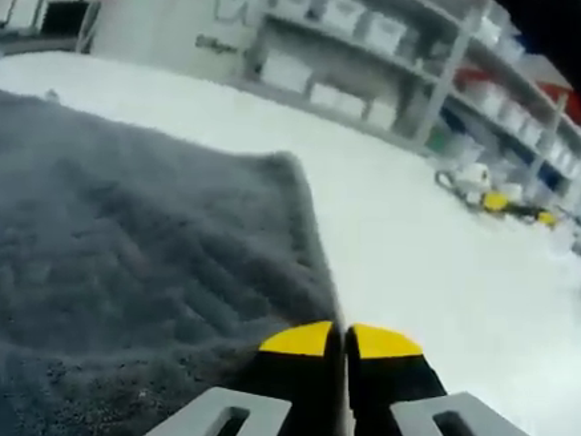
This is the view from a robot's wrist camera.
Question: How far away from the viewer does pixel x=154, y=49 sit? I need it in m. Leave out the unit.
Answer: 2.12

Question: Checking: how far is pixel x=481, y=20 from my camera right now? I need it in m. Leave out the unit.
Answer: 1.53

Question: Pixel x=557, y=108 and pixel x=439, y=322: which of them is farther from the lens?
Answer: pixel x=557, y=108

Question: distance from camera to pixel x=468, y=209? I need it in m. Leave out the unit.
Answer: 0.48

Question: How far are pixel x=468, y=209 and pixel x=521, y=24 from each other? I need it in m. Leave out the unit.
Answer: 3.41

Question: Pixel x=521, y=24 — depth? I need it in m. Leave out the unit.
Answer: 1.84

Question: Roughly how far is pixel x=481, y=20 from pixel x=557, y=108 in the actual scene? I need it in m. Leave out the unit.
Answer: 1.34

